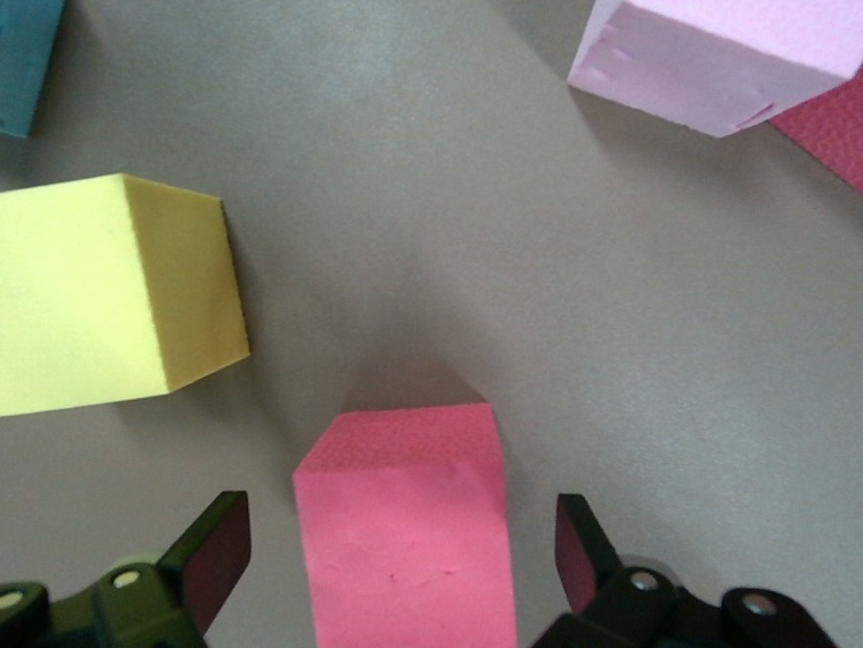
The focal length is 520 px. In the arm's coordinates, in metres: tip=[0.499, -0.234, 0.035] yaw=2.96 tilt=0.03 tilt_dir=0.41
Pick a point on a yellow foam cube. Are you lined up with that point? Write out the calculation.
Yellow foam cube: pixel (122, 309)
Going straight down, the gripper lands at: (402, 527)
Gap right in the image ≈ -0.072 m
Gap up in the image ≈ 0.071 m
Image right, in the arm's axes = (cos(yaw), sin(yaw)) = (cos(2.96), sin(2.96)) = (-0.984, 0.181)
Image up, in the arm's axes = (-sin(yaw), cos(yaw)) = (-0.181, -0.984)
Move = gap right · image right + gap up · image up = -0.072 · (-0.984, 0.181) + 0.071 · (-0.181, -0.984) = (0.058, -0.083) m
Target = tip + move = (0.499, -0.234) + (0.058, -0.083) = (0.557, -0.317) m
Distance to move = √(0.058² + (-0.083)²) = 0.101 m
Lined up (within 0.02 m)? 0.101 ≥ 0.02, so no
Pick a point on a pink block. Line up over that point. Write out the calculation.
Pink block: pixel (399, 486)
Going straight down, the gripper lands at: (402, 527)
Gap right in the image ≈ 0.001 m
Gap up in the image ≈ 0.021 m
Image right, in the arm's axes = (cos(yaw), sin(yaw)) = (cos(2.96), sin(2.96)) = (-0.984, 0.181)
Image up, in the arm's axes = (-sin(yaw), cos(yaw)) = (-0.181, -0.984)
Move = gap right · image right + gap up · image up = 0.001 · (-0.984, 0.181) + 0.021 · (-0.181, -0.984) = (-0.005, -0.020) m
Target = tip + move = (0.499, -0.234) + (-0.005, -0.020) = (0.494, -0.254) m
Distance to move = √((-0.005)² + (-0.020)²) = 0.021 m
Lined up to begin with (within 0.02 m)? 0.021 ≥ 0.02, so no
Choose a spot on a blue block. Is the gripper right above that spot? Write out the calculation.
Blue block: pixel (31, 33)
Going straight down, the gripper lands at: (402, 527)
Gap right in the image ≈ -0.130 m
Gap up in the image ≈ 0.165 m
Image right, in the arm's axes = (cos(yaw), sin(yaw)) = (cos(2.96), sin(2.96)) = (-0.984, 0.181)
Image up, in the arm's axes = (-sin(yaw), cos(yaw)) = (-0.181, -0.984)
Move = gap right · image right + gap up · image up = -0.130 · (-0.984, 0.181) + 0.165 · (-0.181, -0.984) = (0.098, -0.186) m
Target = tip + move = (0.499, -0.234) + (0.098, -0.186) = (0.597, -0.420) m
Distance to move = √(0.098² + (-0.186)²) = 0.210 m
Lined up (within 0.02 m)? 0.210 ≥ 0.02, so no
